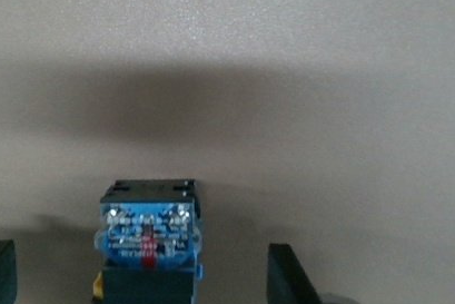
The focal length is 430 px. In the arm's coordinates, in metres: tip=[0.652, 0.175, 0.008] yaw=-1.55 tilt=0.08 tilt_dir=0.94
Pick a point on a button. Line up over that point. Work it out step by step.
Button: pixel (147, 246)
Spot straight below the gripper: (145, 254)
Gap right in the image ≈ 0.002 m
Gap up in the image ≈ 0.010 m
Image right, in the arm's axes = (cos(yaw), sin(yaw)) = (cos(-1.55), sin(-1.55)) = (0.021, -1.000)
Image up, in the arm's axes = (-sin(yaw), cos(yaw)) = (1.000, 0.021)
Move = gap right × image right + gap up × image up = 0.002 × (0.021, -1.000) + 0.010 × (1.000, 0.021) = (0.010, -0.002) m
Goal = tip + move = (0.652, 0.175) + (0.010, -0.002) = (0.662, 0.173) m
Length of the move = √(0.010² + (-0.002)²) = 0.010 m
Lined up before moving (within 0.02 m)? 0.010 < 0.02, so yes
